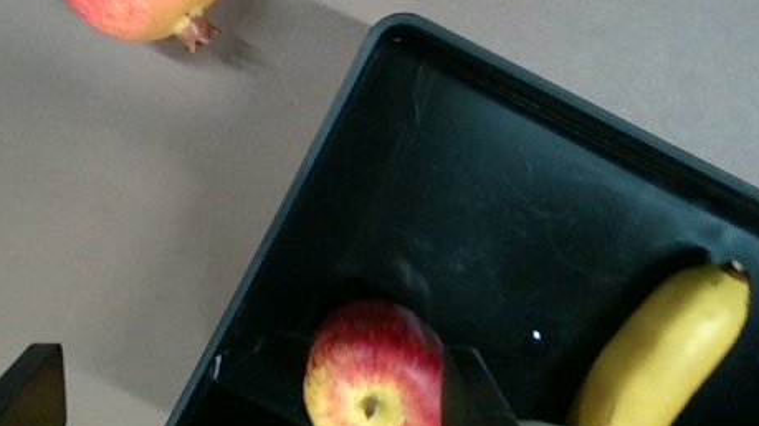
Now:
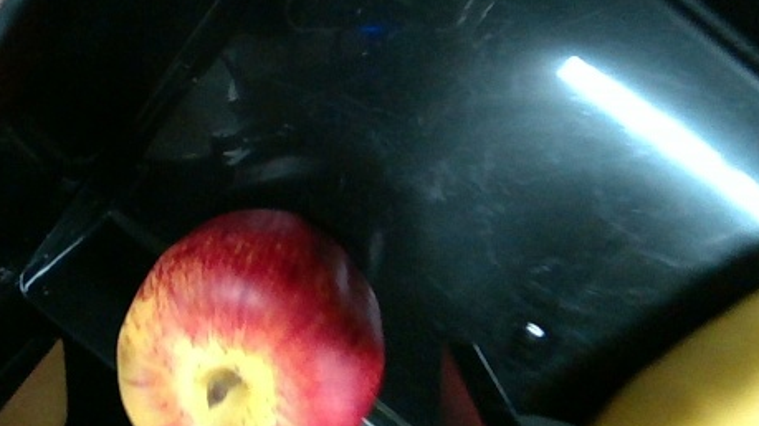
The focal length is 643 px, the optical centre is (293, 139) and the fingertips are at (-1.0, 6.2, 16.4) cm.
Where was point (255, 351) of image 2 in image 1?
[387, 384]
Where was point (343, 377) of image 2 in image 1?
[435, 388]
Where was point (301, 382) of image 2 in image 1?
[414, 395]
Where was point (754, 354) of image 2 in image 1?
[658, 326]
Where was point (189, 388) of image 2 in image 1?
[354, 411]
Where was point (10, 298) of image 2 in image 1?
[210, 384]
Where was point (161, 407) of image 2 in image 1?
[341, 425]
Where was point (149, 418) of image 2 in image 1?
out of view
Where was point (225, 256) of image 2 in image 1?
[358, 336]
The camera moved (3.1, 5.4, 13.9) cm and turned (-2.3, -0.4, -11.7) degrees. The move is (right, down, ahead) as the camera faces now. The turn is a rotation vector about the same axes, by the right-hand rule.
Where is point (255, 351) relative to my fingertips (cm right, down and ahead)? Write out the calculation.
In image 1: (387, 384)
Lens distortion: small
Without the rotation = (387, 384) rotated by (2.3, 0.4, 11.7) degrees = (342, 369)
Parallax in x = 342 − 255 = 87 px
Pixels from centre = 342 − 293 = 49 px
Depth = (focal length × move right − pixels from centre × move ahead) / parallax = (643 × 3.1 − 49 × 13.9) / 87 = (1993.3 − 681.1) / 87 = 1312.2 / 87 = 15.1 cm
Right of the camera = (x − centre x) × depth / focal length = (255 − 293) × 15.1 / 643 = -0.9 cm
Down from the camera = (y − centre y) × depth / focal length = (351 − 139) × 15.1 / 643 = 5.0 cm
From the fingertips = (right, down, depth) − fingertips = (-0.9, 5.0, 15.1) − (-1.0, 6.2, 16.4) = (0.1, -1.2, -1.3) cm
Between the fingers? maybe
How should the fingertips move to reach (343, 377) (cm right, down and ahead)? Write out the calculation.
In image 1: (435, 388)
Lens distortion: small
Without the rotation = (435, 388) rotated by (2.3, 0.4, 11.7) degrees = (387, 383)
Parallax in x = 387 − 343 = 44 px
Pixels from centre = 387 − 293 = 94 px
Depth = (focal length × move right − pixels from centre × move ahead) / parallax = (643 × 3.1 − 94 × 13.9) / 44 = (1993.3 − 1306.6) / 44 = 686.7 / 44 = 15.6 cm
Right of the camera = (x − centre x) × depth / focal length = (343 − 293) × 15.6 / 643 = 1.2 cm
Down from the camera = (y − centre y) × depth / focal length = (377 − 139) × 15.6 / 643 = 5.8 cm
From the fingertips = (right, down, depth) − fingertips = (1.2, 5.8, 15.6) − (-1.0, 6.2, 16.4) = (2.2, -0.4, -0.8) cm
Between the fingers? maybe
